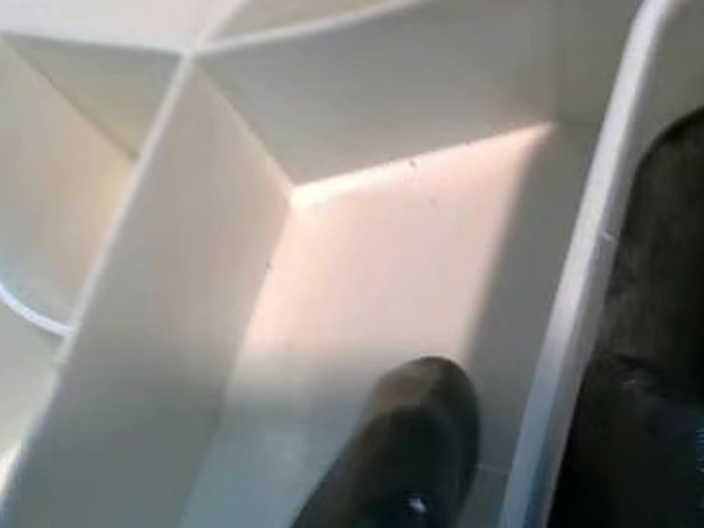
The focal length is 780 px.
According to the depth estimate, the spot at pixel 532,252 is 12 cm from the camera.
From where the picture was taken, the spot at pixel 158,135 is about 12 cm away.
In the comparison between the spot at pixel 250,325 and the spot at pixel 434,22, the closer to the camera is the spot at pixel 434,22.
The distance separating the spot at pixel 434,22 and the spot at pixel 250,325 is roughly 6 cm.
